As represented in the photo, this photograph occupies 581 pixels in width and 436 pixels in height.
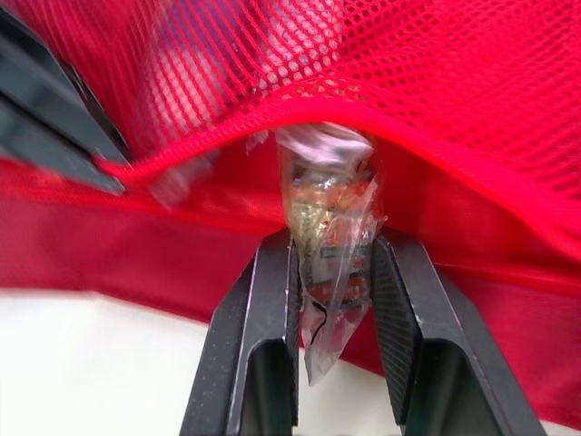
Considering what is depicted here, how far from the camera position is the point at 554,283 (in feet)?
0.263

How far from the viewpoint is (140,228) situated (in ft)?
0.374

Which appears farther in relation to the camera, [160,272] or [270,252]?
[160,272]

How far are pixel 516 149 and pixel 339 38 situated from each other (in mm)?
51

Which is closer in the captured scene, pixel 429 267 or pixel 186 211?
pixel 429 267

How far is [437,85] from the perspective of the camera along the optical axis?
0.089m

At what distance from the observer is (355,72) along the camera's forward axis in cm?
9.0

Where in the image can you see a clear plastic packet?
[329,228]

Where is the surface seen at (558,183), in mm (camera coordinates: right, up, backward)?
(60, 7, -79)

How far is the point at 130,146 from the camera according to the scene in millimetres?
100

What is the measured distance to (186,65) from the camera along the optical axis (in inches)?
3.91

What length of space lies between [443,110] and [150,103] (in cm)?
7.9

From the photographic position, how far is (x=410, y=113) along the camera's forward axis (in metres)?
0.086

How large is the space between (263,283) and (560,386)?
0.076 metres

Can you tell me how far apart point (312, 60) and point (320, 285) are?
0.057 m

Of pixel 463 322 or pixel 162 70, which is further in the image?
pixel 162 70

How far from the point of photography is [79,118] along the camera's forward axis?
85mm

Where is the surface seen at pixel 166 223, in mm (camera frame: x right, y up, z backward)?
(-39, -2, -111)
